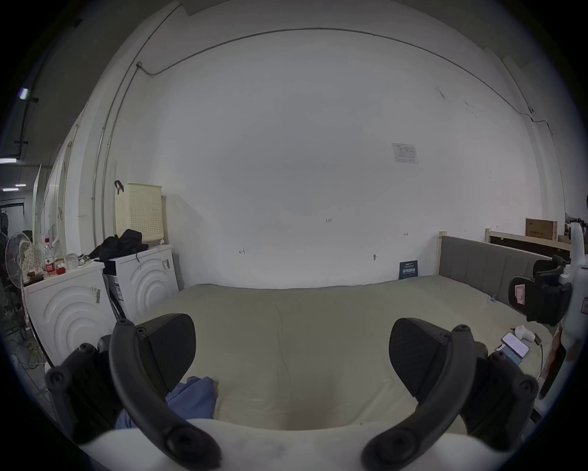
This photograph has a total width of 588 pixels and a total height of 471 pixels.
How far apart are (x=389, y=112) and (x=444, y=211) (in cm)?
93.3

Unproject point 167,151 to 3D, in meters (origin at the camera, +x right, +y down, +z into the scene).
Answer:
(-1.160, -0.775, 1.195)

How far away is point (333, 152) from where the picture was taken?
44.18 inches

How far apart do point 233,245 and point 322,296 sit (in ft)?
2.39

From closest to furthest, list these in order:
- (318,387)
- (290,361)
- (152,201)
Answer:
(318,387), (290,361), (152,201)

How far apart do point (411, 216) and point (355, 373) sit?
115.4cm

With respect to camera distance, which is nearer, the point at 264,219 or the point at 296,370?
the point at 296,370

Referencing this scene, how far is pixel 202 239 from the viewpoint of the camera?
1.25m

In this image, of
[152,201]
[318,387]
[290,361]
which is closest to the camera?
[318,387]

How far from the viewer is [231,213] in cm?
121.2

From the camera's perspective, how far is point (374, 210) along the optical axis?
114.7 centimetres

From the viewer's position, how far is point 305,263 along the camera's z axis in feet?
3.97

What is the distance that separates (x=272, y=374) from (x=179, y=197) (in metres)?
1.42

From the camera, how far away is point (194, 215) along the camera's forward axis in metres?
1.24

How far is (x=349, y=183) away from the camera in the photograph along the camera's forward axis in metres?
1.14

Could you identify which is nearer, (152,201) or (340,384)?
(340,384)

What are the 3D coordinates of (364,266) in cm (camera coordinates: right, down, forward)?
(50.9, 21.5, 118.8)

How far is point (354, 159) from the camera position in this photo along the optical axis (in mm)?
1119

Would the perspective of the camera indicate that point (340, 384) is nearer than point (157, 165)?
Yes

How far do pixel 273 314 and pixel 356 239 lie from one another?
2.446 ft

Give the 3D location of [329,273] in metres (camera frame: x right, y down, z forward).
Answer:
(0.251, 0.268, 1.206)

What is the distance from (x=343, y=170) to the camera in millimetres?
1132

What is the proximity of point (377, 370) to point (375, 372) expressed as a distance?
0.041ft
